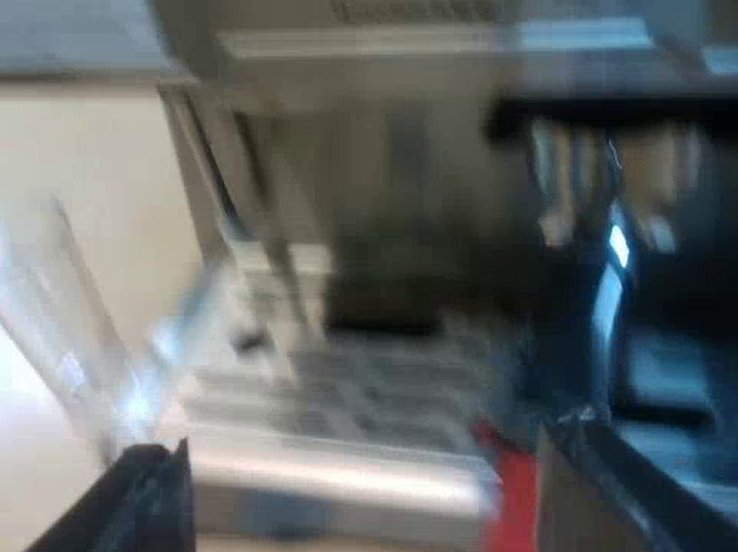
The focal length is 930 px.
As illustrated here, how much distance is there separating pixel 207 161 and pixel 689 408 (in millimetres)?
222

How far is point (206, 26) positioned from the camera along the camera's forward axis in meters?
0.245

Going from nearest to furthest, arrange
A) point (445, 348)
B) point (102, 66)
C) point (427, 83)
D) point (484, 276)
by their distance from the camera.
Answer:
point (427, 83) < point (102, 66) < point (445, 348) < point (484, 276)

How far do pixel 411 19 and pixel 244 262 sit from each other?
243mm

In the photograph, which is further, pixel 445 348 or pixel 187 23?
pixel 445 348

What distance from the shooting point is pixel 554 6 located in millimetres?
222

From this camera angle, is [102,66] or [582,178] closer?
[102,66]

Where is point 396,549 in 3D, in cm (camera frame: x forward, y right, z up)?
(39.2, 1.1, -11.4)

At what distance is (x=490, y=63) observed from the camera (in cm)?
23.4

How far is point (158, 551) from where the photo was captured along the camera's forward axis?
0.335ft

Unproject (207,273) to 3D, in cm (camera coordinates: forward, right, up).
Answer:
(45.5, -7.9, 0.1)

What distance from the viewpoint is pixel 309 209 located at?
43.6cm

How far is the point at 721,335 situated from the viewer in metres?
0.378

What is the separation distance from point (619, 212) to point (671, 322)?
109 millimetres

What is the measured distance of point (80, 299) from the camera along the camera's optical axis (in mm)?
439

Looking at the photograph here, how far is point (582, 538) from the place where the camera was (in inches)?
4.20

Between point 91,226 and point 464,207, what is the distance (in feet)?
0.931

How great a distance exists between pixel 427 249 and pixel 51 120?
388 mm

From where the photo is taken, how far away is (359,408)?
1.241ft

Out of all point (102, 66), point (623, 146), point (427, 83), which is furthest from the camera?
point (623, 146)

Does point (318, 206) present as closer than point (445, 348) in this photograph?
No

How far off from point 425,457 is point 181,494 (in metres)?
0.252

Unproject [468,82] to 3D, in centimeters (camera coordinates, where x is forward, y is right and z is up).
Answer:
(23.9, 2.5, 4.9)
